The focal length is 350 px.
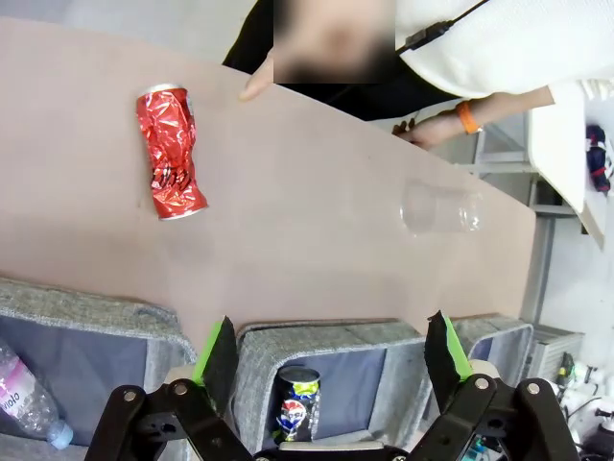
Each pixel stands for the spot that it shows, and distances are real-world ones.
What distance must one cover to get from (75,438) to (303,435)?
0.30 metres

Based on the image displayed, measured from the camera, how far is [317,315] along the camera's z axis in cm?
49.0

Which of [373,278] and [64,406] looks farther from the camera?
[373,278]

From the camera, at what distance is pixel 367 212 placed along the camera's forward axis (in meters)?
0.53

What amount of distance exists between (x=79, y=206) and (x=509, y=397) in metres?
0.37

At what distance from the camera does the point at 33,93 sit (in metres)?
0.24

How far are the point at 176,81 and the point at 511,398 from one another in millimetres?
394

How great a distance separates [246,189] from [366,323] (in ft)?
0.99

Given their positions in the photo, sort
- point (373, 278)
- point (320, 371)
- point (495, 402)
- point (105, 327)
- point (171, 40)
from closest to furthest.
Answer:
point (495, 402), point (105, 327), point (320, 371), point (373, 278), point (171, 40)

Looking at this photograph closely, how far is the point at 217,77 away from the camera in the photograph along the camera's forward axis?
0.36 meters

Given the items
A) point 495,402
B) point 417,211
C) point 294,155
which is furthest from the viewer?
point 417,211

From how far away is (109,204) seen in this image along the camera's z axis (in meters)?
0.32

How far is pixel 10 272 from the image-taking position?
253mm

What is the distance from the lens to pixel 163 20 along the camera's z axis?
3.262ft

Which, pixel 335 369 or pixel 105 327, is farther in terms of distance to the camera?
pixel 335 369

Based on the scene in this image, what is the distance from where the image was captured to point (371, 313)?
563mm

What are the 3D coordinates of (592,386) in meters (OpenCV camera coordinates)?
(1.770, 0.941, 1.501)

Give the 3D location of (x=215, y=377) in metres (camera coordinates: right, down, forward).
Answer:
(-0.033, 0.050, 0.113)

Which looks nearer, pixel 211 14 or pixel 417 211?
pixel 417 211

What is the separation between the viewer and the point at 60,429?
0.28 meters

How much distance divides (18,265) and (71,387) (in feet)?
0.47

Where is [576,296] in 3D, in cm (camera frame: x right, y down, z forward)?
(234.8, 52.9, 240.1)

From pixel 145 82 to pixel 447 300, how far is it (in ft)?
2.25
